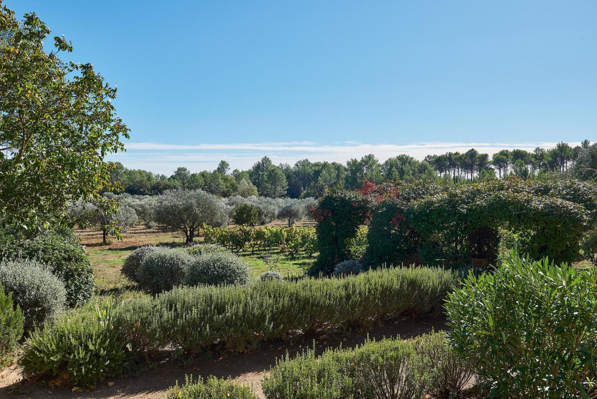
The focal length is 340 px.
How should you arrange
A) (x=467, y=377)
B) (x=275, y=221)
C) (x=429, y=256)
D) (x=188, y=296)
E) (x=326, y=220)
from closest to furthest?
(x=467, y=377) → (x=188, y=296) → (x=429, y=256) → (x=326, y=220) → (x=275, y=221)

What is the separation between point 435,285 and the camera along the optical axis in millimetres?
6258

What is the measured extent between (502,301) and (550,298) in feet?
1.01

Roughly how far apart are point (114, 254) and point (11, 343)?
1302 centimetres

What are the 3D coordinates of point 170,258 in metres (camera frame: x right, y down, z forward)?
(-3.49, 1.61, 9.27)

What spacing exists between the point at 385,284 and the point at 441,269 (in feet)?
7.24

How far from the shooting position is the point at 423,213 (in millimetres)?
9031

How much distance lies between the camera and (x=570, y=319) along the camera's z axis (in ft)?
7.68

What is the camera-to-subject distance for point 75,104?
5.70m

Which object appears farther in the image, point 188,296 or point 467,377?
point 188,296

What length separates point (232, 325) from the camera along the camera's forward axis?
191 inches

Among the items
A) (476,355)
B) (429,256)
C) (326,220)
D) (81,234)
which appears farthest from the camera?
(81,234)

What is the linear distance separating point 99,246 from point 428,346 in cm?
2078

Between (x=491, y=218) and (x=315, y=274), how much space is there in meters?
5.88

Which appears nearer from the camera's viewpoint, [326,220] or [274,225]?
[326,220]

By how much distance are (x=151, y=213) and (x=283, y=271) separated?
22.3 metres

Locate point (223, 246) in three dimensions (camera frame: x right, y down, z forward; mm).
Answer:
(-3787, 2364, 17172)

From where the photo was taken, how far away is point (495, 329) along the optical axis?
2574 millimetres

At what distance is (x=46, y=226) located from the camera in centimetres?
480

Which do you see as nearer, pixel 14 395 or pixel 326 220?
pixel 14 395

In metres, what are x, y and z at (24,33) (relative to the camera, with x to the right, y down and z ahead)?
(-4.88, -2.95, 6.07)

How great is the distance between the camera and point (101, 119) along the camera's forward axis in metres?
5.88

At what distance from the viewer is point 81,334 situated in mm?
4312
